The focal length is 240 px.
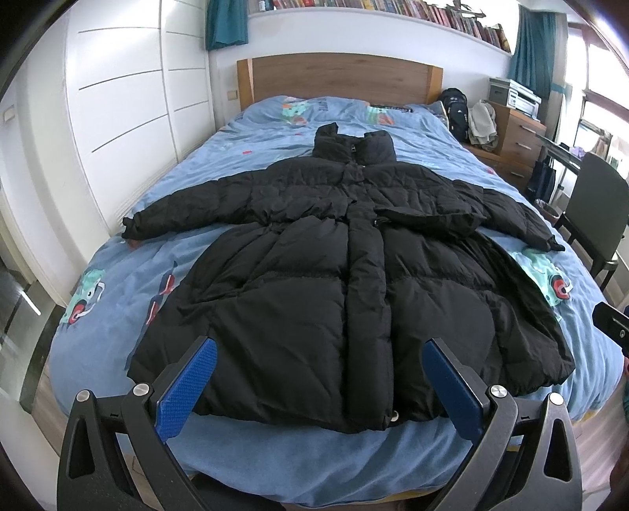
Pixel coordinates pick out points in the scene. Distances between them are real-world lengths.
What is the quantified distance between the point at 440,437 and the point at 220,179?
2.285 feet

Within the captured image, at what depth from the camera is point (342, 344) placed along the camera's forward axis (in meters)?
0.229

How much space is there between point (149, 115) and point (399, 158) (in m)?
1.278

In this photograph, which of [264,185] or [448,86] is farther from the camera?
[448,86]

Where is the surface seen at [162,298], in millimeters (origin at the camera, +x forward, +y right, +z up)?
(357, -271, -51)

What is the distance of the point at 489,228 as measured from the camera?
0.387 metres

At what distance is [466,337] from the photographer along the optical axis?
22.2 centimetres

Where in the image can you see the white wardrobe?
(117, 117)

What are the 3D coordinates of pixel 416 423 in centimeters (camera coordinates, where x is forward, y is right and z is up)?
(20.9, 10.8, -16.9)

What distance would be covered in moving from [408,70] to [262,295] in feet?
6.419

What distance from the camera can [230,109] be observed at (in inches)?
62.41

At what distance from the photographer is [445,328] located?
228 mm

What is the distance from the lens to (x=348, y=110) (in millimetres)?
1295

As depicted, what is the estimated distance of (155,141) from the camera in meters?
0.973

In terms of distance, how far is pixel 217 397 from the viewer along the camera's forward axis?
197 millimetres

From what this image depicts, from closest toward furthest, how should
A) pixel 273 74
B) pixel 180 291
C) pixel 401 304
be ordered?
1. pixel 401 304
2. pixel 180 291
3. pixel 273 74

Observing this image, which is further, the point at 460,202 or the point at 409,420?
the point at 460,202

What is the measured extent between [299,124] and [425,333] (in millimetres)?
1329
